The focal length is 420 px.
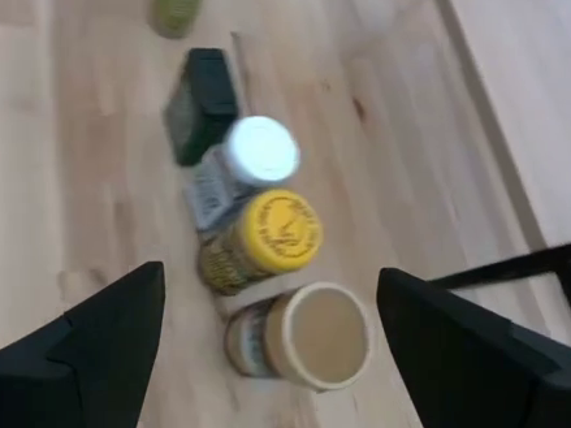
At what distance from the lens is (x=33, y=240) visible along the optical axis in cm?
27.9

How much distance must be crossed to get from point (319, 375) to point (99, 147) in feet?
0.78

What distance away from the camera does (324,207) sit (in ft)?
1.34

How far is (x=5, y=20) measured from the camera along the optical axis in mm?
319

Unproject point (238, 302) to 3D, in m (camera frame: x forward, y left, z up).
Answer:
(0.339, 0.039, -0.072)

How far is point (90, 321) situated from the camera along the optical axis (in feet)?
0.22

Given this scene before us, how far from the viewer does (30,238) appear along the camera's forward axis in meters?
0.28

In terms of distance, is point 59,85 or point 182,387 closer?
point 182,387

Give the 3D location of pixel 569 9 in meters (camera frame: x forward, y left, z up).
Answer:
(0.433, -0.268, 0.195)

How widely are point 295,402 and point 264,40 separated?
0.35 metres

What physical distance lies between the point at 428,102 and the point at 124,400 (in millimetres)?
530

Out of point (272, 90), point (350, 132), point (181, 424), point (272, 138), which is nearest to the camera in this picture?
point (272, 138)

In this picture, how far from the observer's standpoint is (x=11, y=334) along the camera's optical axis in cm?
25.6

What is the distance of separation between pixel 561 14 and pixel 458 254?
0.24 metres

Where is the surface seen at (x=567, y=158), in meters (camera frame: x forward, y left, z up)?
(0.343, -0.211, 0.042)

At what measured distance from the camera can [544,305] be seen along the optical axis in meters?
0.51

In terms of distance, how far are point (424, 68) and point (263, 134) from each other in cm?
36.9

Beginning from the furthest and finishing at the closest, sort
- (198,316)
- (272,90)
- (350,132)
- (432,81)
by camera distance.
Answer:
1. (432,81)
2. (350,132)
3. (272,90)
4. (198,316)

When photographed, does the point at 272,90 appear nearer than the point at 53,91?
No

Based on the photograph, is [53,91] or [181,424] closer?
[181,424]

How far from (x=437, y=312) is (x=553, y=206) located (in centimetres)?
27.7

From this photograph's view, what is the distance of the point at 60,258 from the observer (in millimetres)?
284

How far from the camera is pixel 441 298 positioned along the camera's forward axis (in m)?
0.09
